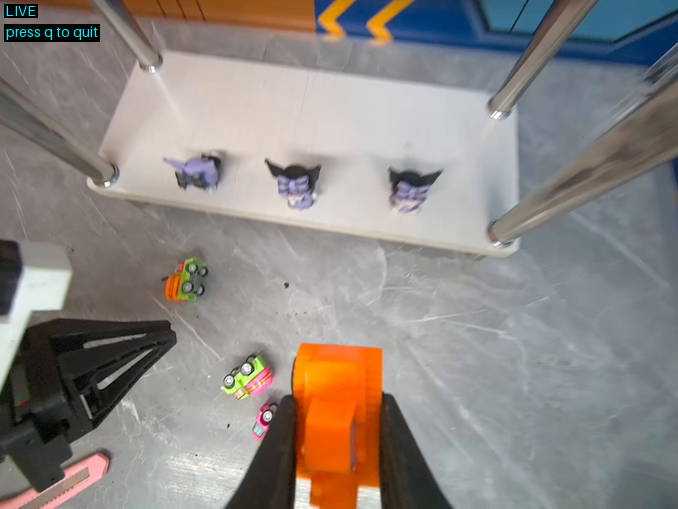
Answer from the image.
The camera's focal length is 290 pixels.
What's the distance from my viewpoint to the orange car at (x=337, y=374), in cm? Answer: about 7.9 centimetres
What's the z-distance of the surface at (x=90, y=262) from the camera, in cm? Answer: about 37.8 centimetres
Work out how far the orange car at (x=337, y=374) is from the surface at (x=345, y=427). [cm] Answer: about 1.2 centimetres
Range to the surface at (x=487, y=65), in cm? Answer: about 46.0 centimetres
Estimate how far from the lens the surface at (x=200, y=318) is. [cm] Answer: about 36.0 centimetres
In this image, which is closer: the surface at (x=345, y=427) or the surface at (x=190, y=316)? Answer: the surface at (x=345, y=427)
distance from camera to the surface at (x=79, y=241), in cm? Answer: about 38.5 centimetres
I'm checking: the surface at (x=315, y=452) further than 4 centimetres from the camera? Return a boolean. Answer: true
